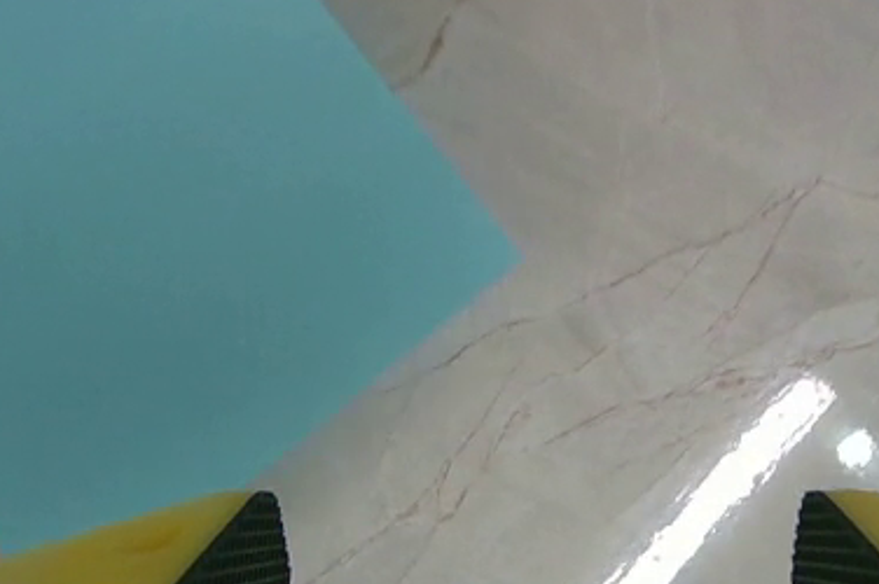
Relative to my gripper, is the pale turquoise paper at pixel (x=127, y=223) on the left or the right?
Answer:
Left
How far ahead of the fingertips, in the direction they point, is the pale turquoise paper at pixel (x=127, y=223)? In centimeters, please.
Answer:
7.5 cm
